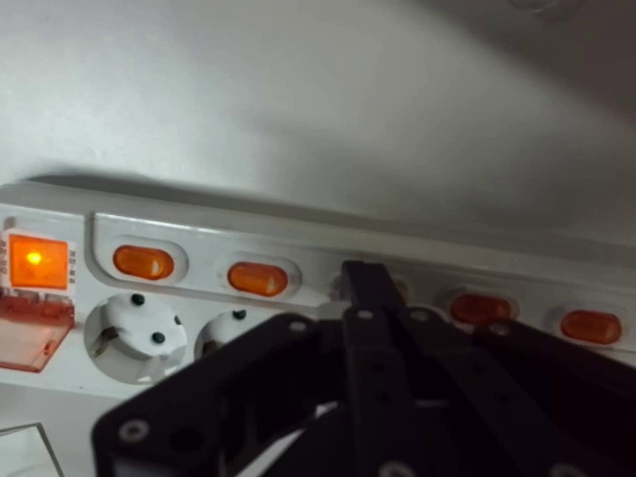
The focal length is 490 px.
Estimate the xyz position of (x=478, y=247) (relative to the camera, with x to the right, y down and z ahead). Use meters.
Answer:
(0.067, 0.004, 0.210)

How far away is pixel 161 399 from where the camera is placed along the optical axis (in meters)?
0.091

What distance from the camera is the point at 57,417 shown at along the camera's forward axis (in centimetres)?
23.3

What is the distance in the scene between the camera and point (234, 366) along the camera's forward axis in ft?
0.337

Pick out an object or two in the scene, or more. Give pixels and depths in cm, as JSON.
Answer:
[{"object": "larger lit main switch", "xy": [39, 262], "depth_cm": 17.3}]

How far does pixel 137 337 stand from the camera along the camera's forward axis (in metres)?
0.199

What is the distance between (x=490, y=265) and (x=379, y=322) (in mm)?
81

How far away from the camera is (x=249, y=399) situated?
102 millimetres

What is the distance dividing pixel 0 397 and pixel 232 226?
6.18 inches

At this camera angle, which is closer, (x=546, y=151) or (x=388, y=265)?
(x=388, y=265)

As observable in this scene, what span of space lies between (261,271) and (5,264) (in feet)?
0.313

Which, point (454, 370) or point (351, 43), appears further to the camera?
point (351, 43)

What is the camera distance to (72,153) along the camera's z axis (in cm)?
19.4

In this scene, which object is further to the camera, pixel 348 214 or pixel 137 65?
pixel 348 214

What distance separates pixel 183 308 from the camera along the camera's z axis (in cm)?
17.7

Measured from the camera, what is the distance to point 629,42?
0.637 feet

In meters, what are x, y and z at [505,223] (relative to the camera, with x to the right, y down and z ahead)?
(0.079, -0.006, 0.214)

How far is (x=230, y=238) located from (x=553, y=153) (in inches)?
5.31
